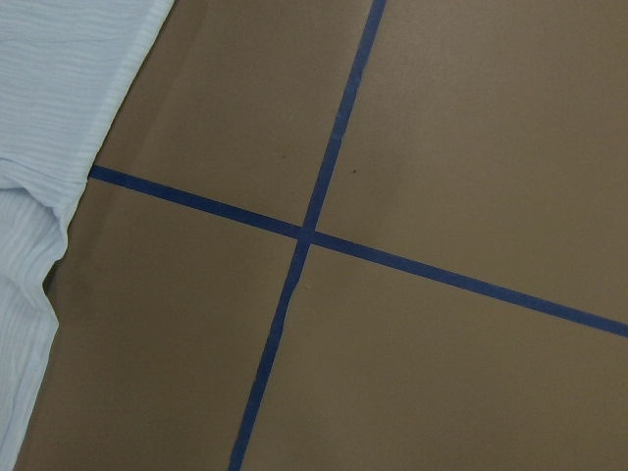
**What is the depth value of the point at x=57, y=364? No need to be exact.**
The depth is 33 cm.

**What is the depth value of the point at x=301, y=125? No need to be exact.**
The depth is 34 cm.

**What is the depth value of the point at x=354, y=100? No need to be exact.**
The depth is 35 cm.

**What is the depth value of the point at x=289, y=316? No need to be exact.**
The depth is 34 cm.

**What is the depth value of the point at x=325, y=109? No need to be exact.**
The depth is 34 cm.

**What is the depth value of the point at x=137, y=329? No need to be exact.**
The depth is 33 cm.

